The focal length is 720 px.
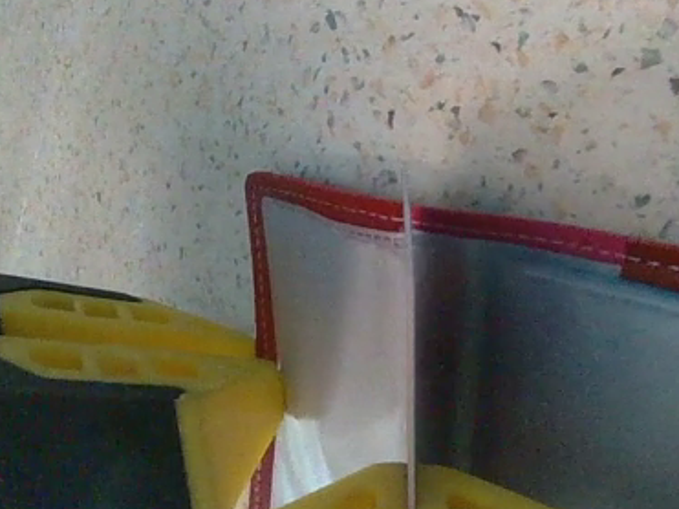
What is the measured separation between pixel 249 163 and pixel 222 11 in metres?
0.042

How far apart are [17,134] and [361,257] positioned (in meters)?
0.281

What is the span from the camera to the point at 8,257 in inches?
15.67

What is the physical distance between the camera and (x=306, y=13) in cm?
16.1

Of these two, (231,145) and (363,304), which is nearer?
(363,304)

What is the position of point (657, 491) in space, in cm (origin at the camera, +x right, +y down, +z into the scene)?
(4.4, 3.3, 9.7)

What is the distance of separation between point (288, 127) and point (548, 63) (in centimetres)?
7.6

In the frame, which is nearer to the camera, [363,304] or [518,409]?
[518,409]

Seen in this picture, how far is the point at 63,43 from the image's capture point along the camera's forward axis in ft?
0.986

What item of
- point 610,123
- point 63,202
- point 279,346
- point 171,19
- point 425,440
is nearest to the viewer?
point 610,123

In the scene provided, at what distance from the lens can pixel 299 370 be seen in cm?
16.7

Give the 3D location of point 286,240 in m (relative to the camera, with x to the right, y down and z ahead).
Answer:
(-0.012, -0.003, 0.169)

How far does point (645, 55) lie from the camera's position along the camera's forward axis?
0.096 metres

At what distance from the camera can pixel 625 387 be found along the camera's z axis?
0.328 ft

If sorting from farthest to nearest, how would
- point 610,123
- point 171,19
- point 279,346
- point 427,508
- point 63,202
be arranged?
point 63,202, point 171,19, point 279,346, point 610,123, point 427,508

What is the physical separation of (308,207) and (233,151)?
0.042 meters

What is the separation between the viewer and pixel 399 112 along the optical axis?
0.139m

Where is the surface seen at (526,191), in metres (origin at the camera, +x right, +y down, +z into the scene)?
(0.031, -0.010, 0.115)

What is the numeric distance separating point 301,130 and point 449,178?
0.162ft

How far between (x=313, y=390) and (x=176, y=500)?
1.45 inches

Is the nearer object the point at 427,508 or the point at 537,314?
the point at 427,508

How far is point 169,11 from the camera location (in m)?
0.218

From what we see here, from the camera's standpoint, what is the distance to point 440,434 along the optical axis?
0.437 feet
